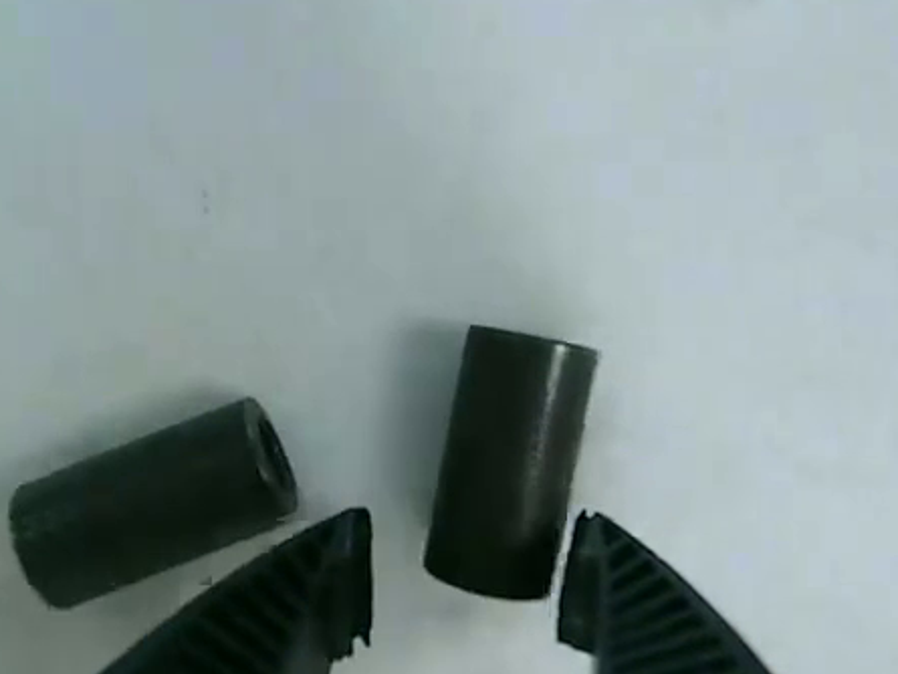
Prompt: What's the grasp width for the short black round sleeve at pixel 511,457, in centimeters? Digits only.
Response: 2.0

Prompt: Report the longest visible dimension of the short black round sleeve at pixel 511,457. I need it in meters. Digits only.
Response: 0.039

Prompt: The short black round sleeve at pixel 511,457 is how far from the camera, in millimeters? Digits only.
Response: 133

